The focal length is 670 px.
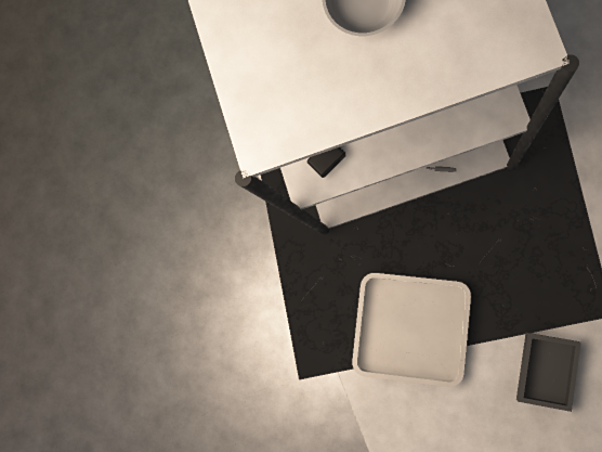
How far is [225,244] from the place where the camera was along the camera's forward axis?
69.46 inches

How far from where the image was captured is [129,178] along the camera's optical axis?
1837 millimetres

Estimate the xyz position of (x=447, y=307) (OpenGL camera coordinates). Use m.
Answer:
(0.231, -0.128, -1.035)

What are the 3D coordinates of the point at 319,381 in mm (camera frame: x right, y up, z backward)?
(49, -388, -1677)

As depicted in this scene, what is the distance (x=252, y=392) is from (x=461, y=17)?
4.227ft

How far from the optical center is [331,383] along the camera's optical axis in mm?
1670

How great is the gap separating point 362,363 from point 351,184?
0.341 meters

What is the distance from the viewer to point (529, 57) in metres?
0.591

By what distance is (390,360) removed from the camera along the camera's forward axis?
1.044 m

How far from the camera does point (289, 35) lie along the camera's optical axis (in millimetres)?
639

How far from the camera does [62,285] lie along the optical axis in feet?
6.037

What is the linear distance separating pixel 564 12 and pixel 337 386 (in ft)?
3.372

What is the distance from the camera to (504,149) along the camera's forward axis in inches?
40.88

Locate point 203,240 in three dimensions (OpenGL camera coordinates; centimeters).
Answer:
(-25.4, -3.7, -177.8)

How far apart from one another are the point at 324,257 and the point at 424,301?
0.178 meters

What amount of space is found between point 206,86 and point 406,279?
1.007 meters

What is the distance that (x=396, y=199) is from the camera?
1.064 metres
